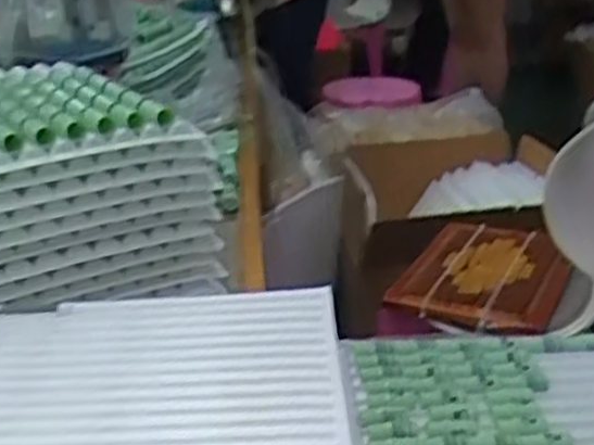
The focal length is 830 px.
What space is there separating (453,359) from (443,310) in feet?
0.632

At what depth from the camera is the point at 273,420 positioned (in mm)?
559

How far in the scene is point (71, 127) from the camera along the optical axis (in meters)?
0.780

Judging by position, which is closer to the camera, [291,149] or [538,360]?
[538,360]

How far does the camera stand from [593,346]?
113.4 centimetres

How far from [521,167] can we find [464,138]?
191mm

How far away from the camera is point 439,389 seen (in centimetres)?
104.0

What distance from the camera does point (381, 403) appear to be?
1.006 metres

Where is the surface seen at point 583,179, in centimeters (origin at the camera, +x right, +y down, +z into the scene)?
(40.9, -6.1, 120.9)

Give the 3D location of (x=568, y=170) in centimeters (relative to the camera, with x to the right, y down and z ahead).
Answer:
(37.4, -7.1, 116.6)

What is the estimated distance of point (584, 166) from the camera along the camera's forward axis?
1.206 m

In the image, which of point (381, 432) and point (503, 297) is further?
point (503, 297)

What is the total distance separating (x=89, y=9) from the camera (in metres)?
1.113

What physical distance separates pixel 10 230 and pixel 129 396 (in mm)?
245

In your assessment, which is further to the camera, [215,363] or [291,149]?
[291,149]

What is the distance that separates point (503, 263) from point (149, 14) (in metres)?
0.839

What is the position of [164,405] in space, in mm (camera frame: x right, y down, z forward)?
(-92, 127, 577)

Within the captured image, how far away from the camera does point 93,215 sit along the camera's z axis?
0.786m

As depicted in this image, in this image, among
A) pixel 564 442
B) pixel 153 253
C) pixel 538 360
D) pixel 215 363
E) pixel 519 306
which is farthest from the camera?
pixel 519 306

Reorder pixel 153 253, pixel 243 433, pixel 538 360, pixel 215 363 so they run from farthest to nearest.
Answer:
pixel 538 360 → pixel 153 253 → pixel 215 363 → pixel 243 433

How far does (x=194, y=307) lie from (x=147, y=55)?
2.991ft

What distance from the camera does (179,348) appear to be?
646 mm

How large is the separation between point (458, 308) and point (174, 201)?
2.019ft
